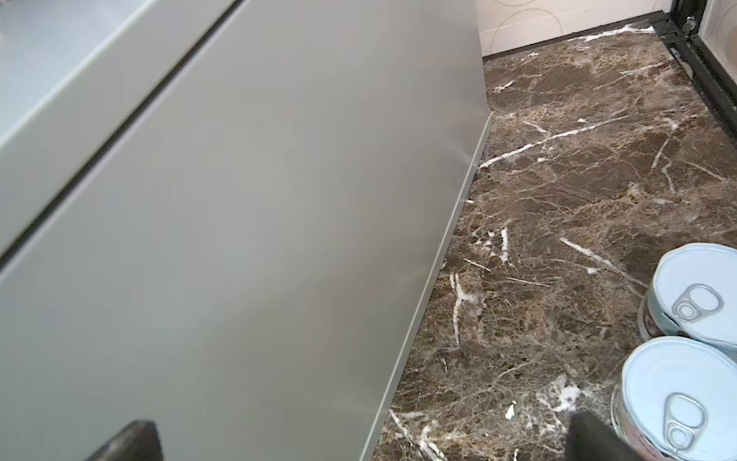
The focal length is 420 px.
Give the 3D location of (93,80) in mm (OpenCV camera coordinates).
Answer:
(-84, -43, 123)

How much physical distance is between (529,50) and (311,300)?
0.514 meters

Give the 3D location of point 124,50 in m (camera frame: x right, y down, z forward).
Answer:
(-0.078, -0.054, 0.129)

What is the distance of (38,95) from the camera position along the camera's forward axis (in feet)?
0.385

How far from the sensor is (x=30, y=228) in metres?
0.119

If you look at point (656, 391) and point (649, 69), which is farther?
point (649, 69)

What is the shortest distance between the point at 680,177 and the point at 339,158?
14.61 inches

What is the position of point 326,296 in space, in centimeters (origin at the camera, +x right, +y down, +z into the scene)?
(-2.6, 3.8, 26.6)

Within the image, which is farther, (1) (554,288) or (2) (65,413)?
(1) (554,288)

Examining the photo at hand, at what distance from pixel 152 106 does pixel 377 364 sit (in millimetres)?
269

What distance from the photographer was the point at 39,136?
0.115 meters

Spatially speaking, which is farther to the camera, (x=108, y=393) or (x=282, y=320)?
(x=282, y=320)

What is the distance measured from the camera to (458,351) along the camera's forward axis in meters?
0.399

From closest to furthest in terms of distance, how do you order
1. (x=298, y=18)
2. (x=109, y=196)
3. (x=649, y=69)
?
(x=109, y=196), (x=298, y=18), (x=649, y=69)

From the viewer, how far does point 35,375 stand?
0.418 ft

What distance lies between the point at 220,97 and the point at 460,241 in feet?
1.119

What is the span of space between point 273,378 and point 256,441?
0.031 metres

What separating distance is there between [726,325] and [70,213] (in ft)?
1.240

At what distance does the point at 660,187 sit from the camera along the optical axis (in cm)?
42.1

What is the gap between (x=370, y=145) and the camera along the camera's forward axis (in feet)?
0.915

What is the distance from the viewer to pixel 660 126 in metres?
0.457

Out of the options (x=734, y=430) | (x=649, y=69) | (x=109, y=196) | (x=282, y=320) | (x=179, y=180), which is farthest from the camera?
(x=649, y=69)

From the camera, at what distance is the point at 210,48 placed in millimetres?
156
